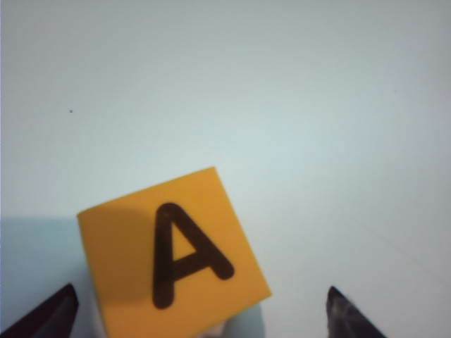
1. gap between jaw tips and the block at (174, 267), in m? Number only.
0.012
